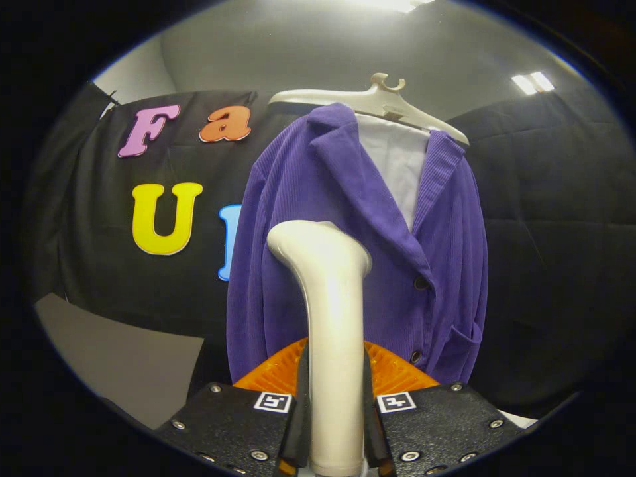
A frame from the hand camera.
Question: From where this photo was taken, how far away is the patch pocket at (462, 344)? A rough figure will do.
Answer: Along the camera's viewing axis, the patch pocket at (462, 344) is 9 inches out.

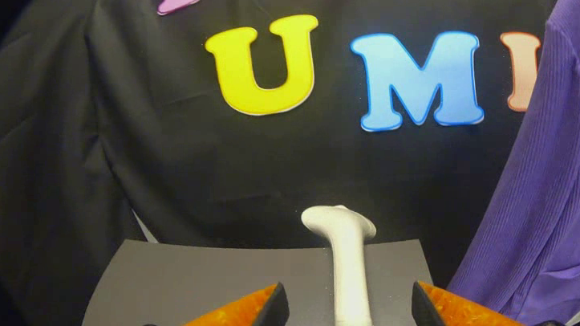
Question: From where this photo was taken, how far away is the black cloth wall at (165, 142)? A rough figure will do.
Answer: Along the camera's viewing axis, the black cloth wall at (165, 142) is 30 inches out.

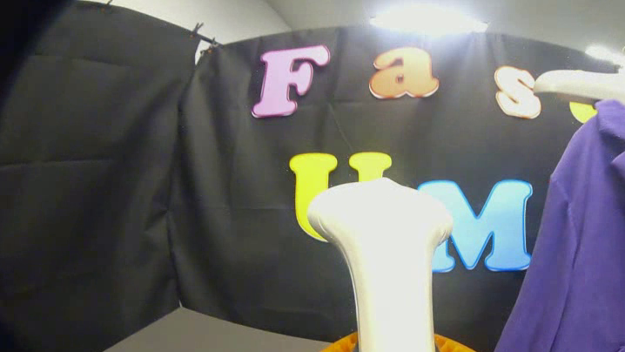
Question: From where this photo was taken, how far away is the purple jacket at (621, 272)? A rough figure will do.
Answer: Along the camera's viewing axis, the purple jacket at (621, 272) is 6 inches out.

